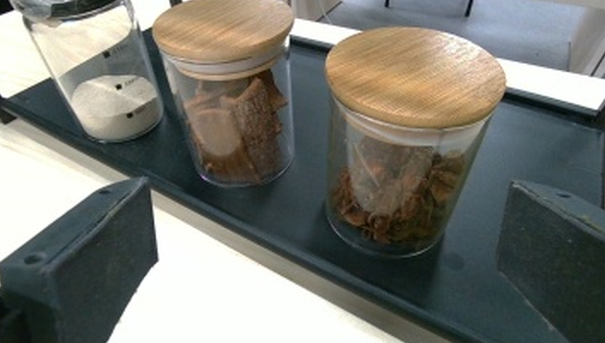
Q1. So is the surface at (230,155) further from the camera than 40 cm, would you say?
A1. nope

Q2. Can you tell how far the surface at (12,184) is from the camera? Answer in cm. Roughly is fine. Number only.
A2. 23

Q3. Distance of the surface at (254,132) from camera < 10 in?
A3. yep

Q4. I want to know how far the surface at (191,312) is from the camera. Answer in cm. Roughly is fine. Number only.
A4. 17

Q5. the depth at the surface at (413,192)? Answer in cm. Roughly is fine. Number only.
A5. 15

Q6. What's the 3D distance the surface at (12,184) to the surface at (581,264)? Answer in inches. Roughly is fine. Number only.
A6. 11

